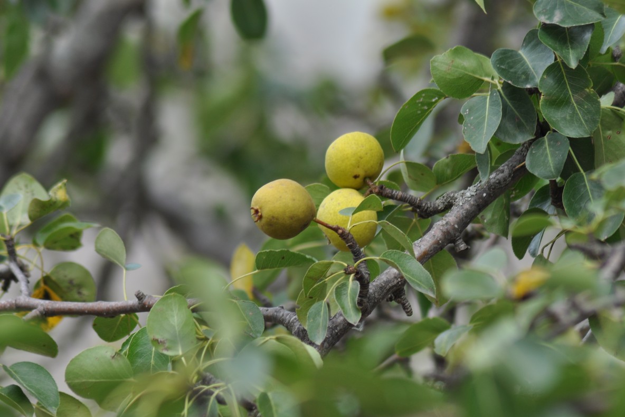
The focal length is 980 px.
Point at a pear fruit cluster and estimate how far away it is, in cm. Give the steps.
Pixel: (300, 207)
Edge pixels: (262, 231), (384, 160)
Size in the image = sqrt((384 - 262)^2 + (231 - 160)^2) = 141 px
Actual size ≈ 6.7 cm
Distance = focal length * actual size / size in the image = 980 * 6.7 / 141 = 46.6 cm
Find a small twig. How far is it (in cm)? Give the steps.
Pixel: (414, 201)
Edge pixels: (367, 190), (451, 207)
Size in the image = sqrt((451 - 367)^2 + (207 - 190)^2) = 86 px
Actual size ≈ 4.2 cm
Distance = focal length * actual size / size in the image = 980 * 4.2 / 86 = 47.9 cm
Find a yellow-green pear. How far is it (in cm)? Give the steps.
Pixel: (343, 221)
Edge pixels: (327, 196), (369, 241)
Size in the image = sqrt((369 - 327)^2 + (241 - 196)^2) = 62 px
Actual size ≈ 3.0 cm
Distance = focal length * actual size / size in the image = 980 * 3.0 / 62 = 47.4 cm
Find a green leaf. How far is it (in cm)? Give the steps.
Pixel: (569, 100)
Edge pixels: (552, 63), (585, 136)
Size in the image = sqrt((585 - 552)^2 + (136 - 63)^2) = 80 px
Actual size ≈ 3.6 cm
Distance = focal length * actual size / size in the image = 980 * 3.6 / 80 = 44.1 cm
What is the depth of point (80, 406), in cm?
45.1
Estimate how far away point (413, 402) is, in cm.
32.1
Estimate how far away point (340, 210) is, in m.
0.460
